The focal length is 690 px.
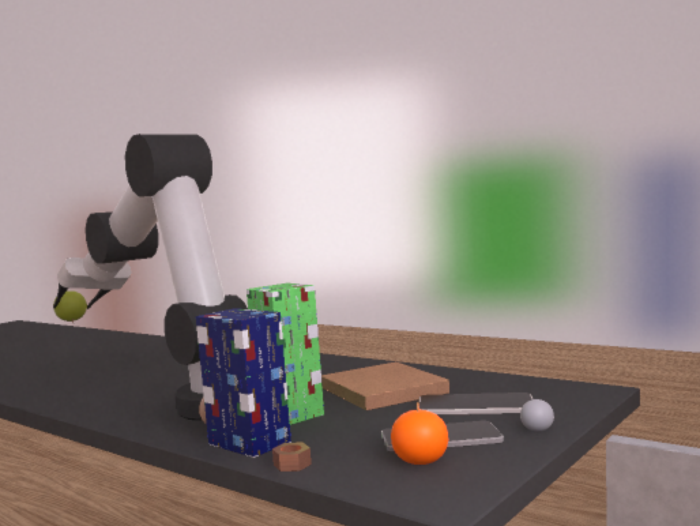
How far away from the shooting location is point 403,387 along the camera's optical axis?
101.4cm

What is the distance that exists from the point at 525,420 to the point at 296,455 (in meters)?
0.287

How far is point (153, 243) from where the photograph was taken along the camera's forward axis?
1.242 metres

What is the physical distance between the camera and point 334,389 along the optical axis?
3.522 ft

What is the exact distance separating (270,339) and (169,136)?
38.0cm

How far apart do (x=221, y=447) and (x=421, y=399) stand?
0.301m

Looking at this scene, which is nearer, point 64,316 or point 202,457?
point 202,457

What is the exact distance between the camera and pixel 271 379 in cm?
83.9

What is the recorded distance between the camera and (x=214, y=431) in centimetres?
86.2

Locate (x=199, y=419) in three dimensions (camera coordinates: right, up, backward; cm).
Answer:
(-21.8, -22.6, -97.7)

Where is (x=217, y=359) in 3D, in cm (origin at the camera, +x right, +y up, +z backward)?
(-16.4, -11.9, -84.1)

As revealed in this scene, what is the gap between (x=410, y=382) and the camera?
1.042 meters

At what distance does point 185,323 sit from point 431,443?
411mm

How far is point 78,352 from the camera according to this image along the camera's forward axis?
1.564m

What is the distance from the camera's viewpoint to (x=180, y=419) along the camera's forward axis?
0.995 metres
